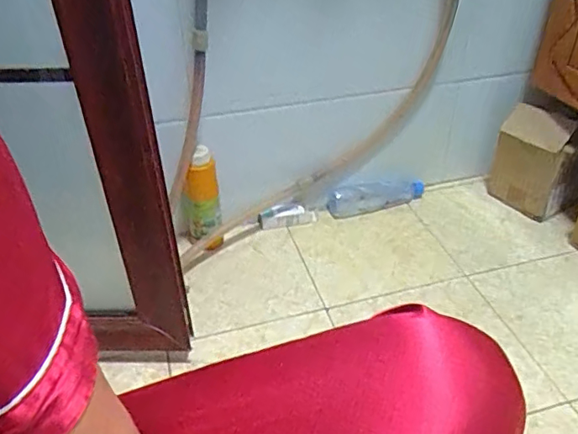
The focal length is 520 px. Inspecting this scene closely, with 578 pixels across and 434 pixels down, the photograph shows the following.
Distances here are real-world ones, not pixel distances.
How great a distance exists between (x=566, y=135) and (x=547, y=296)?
32.8 centimetres

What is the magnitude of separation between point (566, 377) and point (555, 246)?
371mm

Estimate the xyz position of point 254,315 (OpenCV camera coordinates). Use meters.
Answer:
(-0.067, 0.195, 1.033)

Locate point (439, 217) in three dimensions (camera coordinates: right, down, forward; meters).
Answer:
(0.366, 0.001, 1.272)

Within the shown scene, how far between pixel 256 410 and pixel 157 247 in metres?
0.448

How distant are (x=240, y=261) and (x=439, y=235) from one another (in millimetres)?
476

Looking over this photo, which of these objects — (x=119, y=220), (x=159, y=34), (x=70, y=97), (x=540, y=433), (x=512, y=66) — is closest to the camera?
(x=70, y=97)

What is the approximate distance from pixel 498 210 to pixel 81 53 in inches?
39.60

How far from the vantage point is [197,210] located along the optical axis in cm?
112.2

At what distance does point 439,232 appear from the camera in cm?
125.8

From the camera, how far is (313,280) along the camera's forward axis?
1113mm

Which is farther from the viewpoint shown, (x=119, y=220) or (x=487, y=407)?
(x=119, y=220)

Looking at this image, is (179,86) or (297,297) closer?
(179,86)

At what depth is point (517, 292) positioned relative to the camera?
106.2cm

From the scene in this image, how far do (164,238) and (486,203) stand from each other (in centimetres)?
83.5

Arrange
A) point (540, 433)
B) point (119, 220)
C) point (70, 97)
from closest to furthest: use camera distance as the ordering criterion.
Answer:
point (70, 97)
point (119, 220)
point (540, 433)

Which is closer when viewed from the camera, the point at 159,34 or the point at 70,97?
the point at 70,97

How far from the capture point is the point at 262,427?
31.4 centimetres

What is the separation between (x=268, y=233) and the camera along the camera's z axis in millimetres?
1201

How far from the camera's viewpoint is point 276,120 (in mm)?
1147

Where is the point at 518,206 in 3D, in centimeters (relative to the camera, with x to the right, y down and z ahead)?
(54.2, -2.5, 123.6)

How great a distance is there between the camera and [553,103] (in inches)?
41.59

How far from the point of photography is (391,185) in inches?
50.30
